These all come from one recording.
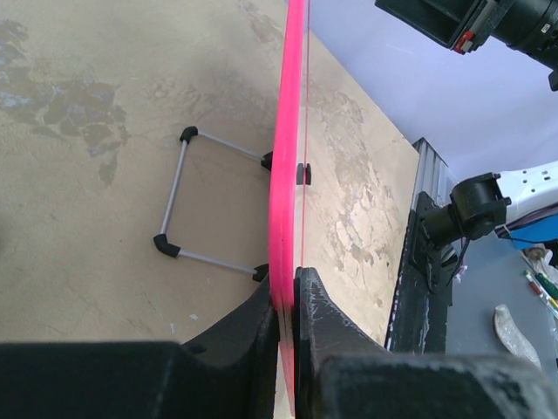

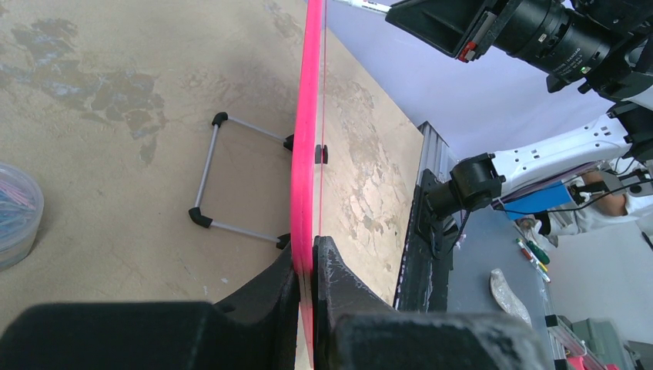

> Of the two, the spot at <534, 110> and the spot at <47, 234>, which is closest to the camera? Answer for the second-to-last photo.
the spot at <47, 234>
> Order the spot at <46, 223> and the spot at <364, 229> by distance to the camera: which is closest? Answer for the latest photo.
the spot at <46, 223>
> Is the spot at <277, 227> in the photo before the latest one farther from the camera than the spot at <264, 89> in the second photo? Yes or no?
no
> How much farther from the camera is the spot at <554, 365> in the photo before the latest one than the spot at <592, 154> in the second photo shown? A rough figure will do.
0.25 m
